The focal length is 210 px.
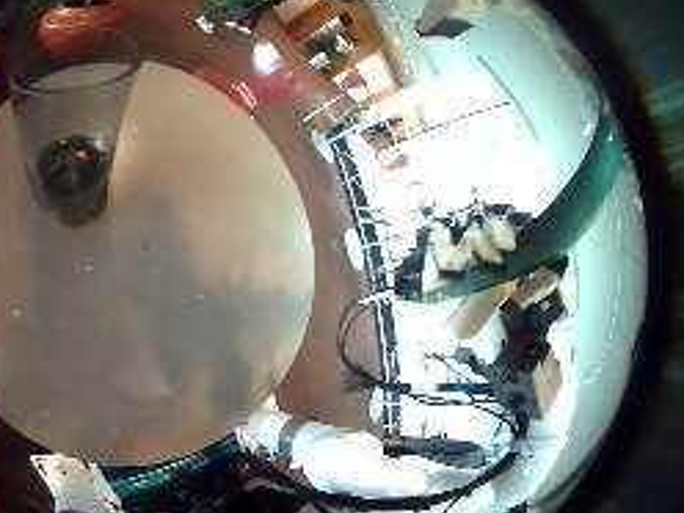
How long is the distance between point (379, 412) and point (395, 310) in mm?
1640

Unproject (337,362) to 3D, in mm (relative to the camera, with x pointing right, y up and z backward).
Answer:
(4, -1148, -2119)

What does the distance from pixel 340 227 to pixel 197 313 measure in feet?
8.91

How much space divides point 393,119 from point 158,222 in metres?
5.02

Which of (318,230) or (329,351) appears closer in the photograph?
(329,351)

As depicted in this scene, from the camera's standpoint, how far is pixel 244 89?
1.07m

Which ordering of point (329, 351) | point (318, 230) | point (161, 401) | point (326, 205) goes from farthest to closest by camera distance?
point (326, 205)
point (318, 230)
point (329, 351)
point (161, 401)

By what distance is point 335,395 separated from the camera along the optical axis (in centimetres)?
194.5

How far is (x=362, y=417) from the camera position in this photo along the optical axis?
2.42 metres

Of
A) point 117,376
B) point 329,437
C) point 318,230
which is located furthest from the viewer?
point 318,230

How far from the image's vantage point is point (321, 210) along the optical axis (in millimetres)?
2546

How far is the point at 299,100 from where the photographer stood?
3.07 m

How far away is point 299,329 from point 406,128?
4.83 m

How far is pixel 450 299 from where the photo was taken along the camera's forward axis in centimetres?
18.7

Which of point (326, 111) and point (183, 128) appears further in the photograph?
point (326, 111)

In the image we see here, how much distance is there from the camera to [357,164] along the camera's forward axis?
339.8cm

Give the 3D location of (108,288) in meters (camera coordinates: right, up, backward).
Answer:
(-0.320, -0.044, -0.166)

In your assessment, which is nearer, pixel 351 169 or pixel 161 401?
pixel 161 401

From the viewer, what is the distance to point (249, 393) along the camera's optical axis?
1.115ft

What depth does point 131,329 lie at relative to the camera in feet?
0.60

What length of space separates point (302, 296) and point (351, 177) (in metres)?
3.06

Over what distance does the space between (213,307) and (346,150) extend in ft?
12.02

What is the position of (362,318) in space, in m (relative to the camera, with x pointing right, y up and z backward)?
(0.316, -0.868, -2.918)
